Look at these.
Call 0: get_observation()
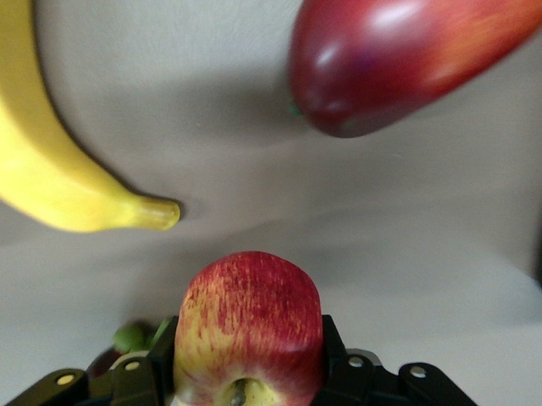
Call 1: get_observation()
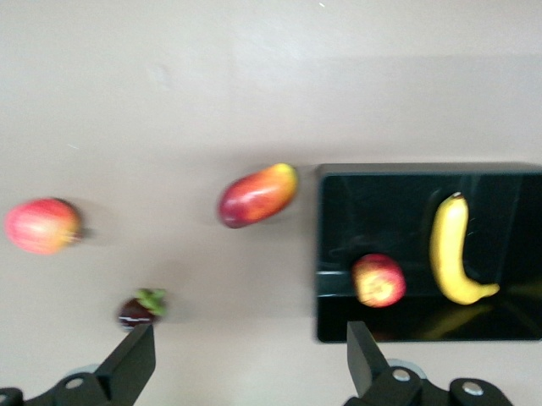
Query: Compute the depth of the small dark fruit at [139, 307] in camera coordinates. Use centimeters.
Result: It's about 49.6 cm away.
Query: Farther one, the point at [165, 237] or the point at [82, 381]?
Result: It's the point at [165, 237].
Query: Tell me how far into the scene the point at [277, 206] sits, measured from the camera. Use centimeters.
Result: The depth is 43.6 cm.
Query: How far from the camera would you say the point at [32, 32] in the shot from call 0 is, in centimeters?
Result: Somewhere near 14.8 cm.
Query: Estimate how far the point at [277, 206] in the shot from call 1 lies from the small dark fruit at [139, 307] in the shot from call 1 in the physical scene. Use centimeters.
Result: 26.6 cm
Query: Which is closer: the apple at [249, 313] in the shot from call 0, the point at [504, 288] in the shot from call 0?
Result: The apple at [249, 313] in the shot from call 0 sits closer.
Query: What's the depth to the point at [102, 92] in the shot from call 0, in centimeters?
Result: I'd say 16.1 cm.
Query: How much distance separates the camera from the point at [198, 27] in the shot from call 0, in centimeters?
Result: Roughly 14.8 cm from the viewpoint.
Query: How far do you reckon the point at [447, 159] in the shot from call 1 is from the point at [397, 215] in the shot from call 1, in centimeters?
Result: ~10.6 cm
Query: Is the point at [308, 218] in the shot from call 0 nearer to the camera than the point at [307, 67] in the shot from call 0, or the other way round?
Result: The point at [307, 67] in the shot from call 0.
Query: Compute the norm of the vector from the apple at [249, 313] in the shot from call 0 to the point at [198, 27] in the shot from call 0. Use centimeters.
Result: Roughly 12.6 cm.
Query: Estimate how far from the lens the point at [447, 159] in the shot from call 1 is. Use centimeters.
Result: I'd say 46.7 cm.
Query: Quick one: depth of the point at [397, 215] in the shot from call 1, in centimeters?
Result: Depth: 49.4 cm.
